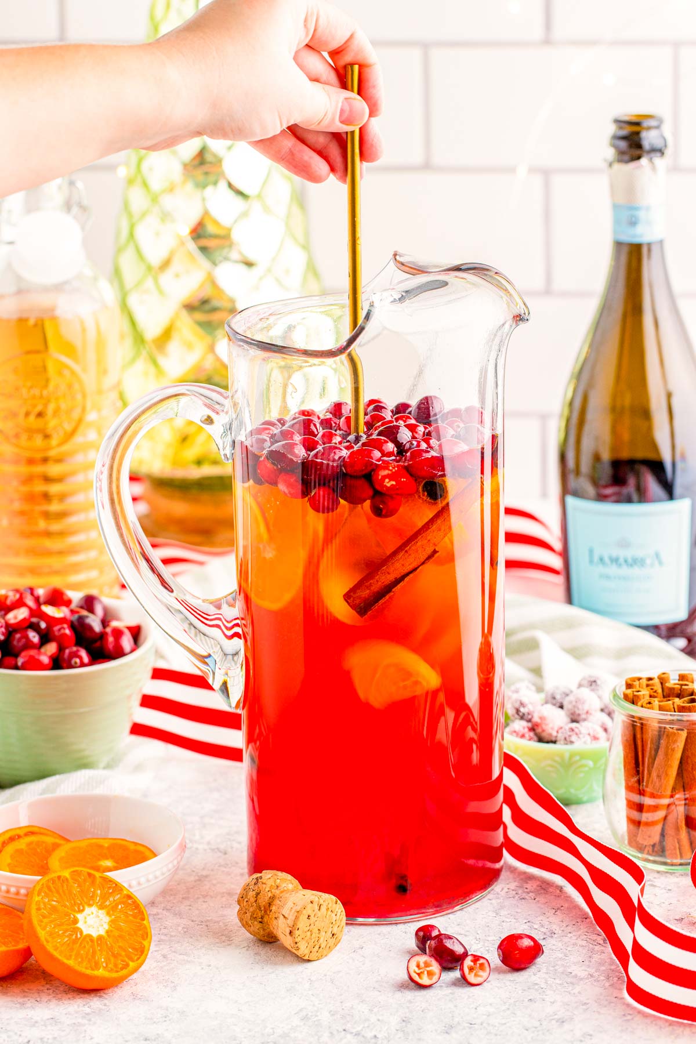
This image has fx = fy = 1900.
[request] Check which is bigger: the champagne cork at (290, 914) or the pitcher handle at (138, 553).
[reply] the pitcher handle
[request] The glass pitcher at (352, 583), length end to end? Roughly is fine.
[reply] 26 cm
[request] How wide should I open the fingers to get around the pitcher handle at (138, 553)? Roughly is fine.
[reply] 7 cm
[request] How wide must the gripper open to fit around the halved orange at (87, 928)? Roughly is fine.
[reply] 5 cm
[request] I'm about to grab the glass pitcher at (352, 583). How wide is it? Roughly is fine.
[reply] 15 cm
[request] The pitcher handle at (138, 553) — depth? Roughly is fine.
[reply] 84 cm
